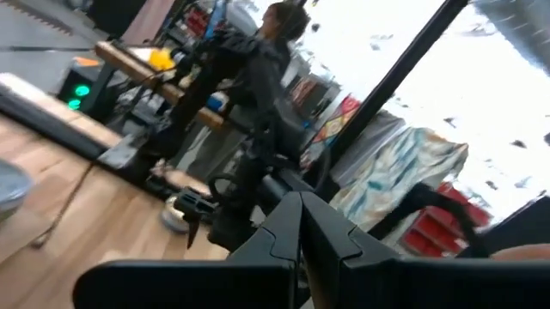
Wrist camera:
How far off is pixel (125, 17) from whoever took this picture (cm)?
447.3 cm

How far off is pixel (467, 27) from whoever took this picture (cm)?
274.9 cm

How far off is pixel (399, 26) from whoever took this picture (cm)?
380.8 cm

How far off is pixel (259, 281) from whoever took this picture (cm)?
3.4 cm

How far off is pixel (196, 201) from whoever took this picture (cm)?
44.7 cm

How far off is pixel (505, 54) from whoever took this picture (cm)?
273.9 cm

